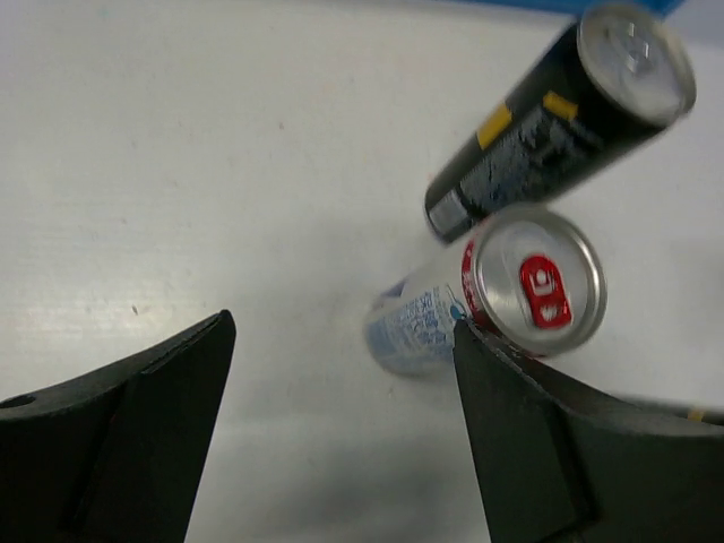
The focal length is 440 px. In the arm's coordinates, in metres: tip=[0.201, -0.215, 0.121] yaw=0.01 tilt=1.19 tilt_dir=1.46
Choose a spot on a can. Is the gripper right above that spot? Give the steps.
Can: at (612, 84)
Going straight down, the gripper lands at: (294, 358)
Error right in the picture ≈ 0.089 m
Error up in the picture ≈ 0.087 m
Picture right, in the arm's axes = (cos(yaw), sin(yaw)) = (cos(0.01), sin(0.01)) = (1.000, 0.010)
Picture up, in the arm's axes = (-sin(yaw), cos(yaw)) = (-0.010, 1.000)
Move = error right × picture right + error up × picture up = 0.089 × (1.000, 0.010) + 0.087 × (-0.010, 1.000) = (0.088, 0.088) m
Target = tip + move = (0.201, -0.215) + (0.088, 0.088) = (0.289, -0.127) m
Length of the move = √(0.088² + 0.088²) = 0.124 m
Lined up (within 0.02 m)? 0.124 ≥ 0.02, so no
